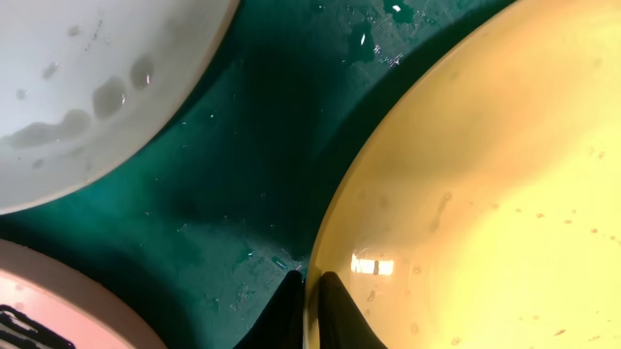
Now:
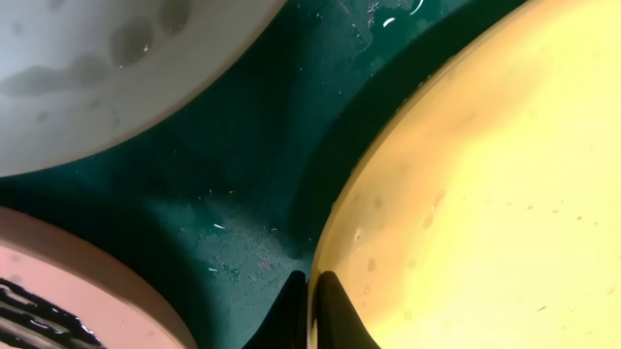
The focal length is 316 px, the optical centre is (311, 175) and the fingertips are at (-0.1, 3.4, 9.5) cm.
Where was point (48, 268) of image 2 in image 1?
[45, 298]
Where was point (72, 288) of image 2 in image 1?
[66, 315]
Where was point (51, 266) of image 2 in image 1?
[48, 296]
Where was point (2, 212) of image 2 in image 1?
[3, 244]
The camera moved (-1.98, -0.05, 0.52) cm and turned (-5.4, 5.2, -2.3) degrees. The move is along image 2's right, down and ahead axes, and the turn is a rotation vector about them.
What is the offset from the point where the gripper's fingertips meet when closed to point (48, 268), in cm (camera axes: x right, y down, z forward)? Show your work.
In image 1: (45, 298)
Lens distortion: small
With the camera's turn undone = (45, 298) rotated by (5.4, -5.2, 2.3) degrees = (-3, 262)
Parallax in x = -3 − 48 = -51 px
Pixels from centre = -3 − 311 = -314 px
Depth = (focal length × move right − pixels from centre × move ahead) ÷ parallax = (316 × (-1.98) − (-314) × 0.52) ÷ (-51) = (-625.68 − (-163.28)) ÷ (-51) = -462.4 ÷ (-51) = 9.1 cm
Right of the camera = (x − centre x) × depth ÷ focal length = (48 − 311) × 9.1 ÷ 316 = -7.6 cm
Down from the camera = (y − centre y) × depth ÷ focal length = (268 − 175) × 9.1 ÷ 316 = 2.7 cm
Offset = (right, down, depth) − fingertips = (-7.6, 2.7, 9.1) − (-0.1, 3.4, 9.5) = (-7.5, -0.7, -0.4) cm
Would closing now pinch that exact spot? no
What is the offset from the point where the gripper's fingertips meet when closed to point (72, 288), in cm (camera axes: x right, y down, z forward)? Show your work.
In image 1: (66, 315)
Lens distortion: small
With the camera's turn undone = (66, 315) rotated by (5.4, -5.2, 2.3) degrees = (22, 279)
Parallax in x = 22 − 72 = -50 px
Pixels from centre = 22 − 311 = -289 px
Depth = (focal length × move right − pixels from centre × move ahead) ÷ parallax = (316 × (-1.98) − (-289) × 0.52) ÷ (-50) = (-625.68 − (-150.28)) ÷ (-50) = -475.4 ÷ (-50) = 9.5 cm
Right of the camera = (x − centre x) × depth ÷ focal length = (72 − 311) × 9.5 ÷ 316 = -7.2 cm
Down from the camera = (y − centre y) × depth ÷ focal length = (288 − 175) × 9.5 ÷ 316 = 3.4 cm
Offset = (right, down, depth) − fingertips = (-7.2, 3.4, 9.5) − (-0.1, 3.4, 9.5) = (-7.1, 0.0, 0.0) cm
Would closing now pinch that exact spot? no
